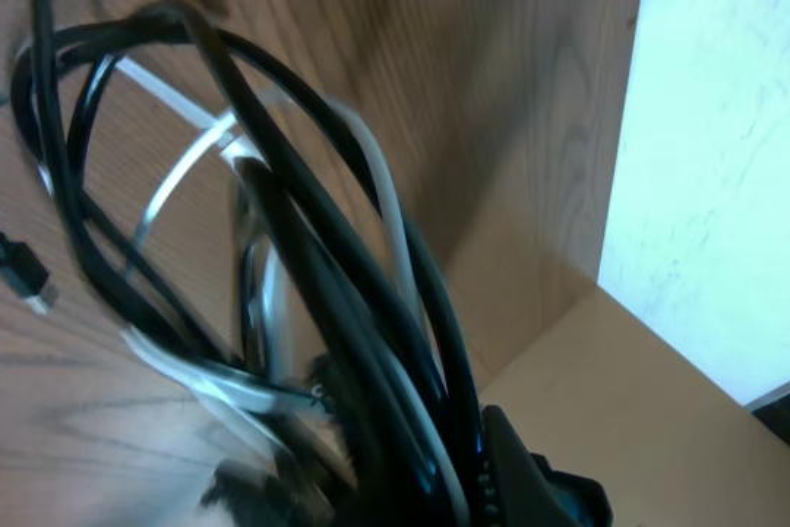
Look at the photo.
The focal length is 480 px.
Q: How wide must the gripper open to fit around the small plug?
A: 18 millimeters
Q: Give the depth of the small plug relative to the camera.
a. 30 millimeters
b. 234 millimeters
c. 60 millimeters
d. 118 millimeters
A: b
